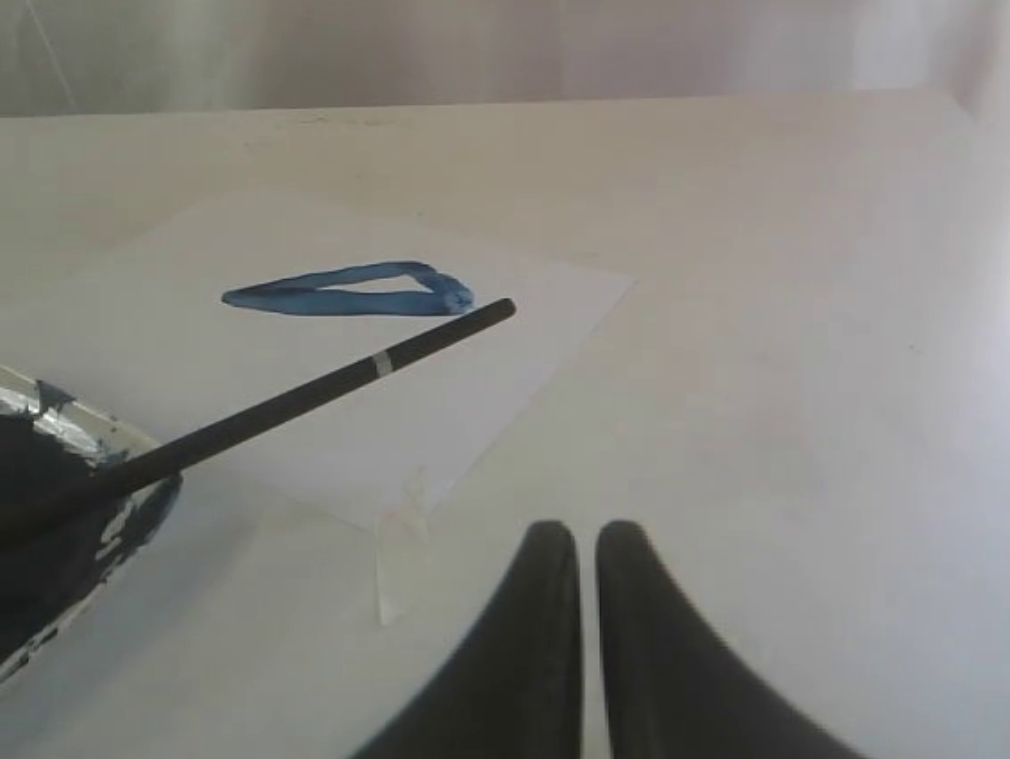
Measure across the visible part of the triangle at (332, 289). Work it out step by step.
Real span ≈ 13.4 cm
Opposite edges: (231, 289), (470, 289)
Span in pixels = 470 − 231 = 239 px
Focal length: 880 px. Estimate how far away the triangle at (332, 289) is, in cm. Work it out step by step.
Depth = focal length × real span / span in pixels = 880 × 13.4 / 239 = 49.3 cm
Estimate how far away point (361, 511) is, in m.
0.349
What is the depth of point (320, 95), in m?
0.810
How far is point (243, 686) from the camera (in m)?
0.288
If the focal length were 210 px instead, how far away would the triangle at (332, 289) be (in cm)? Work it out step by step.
Depth = focal length × real span / span in pixels = 210 × 13.4 / 239 = 11.8 cm
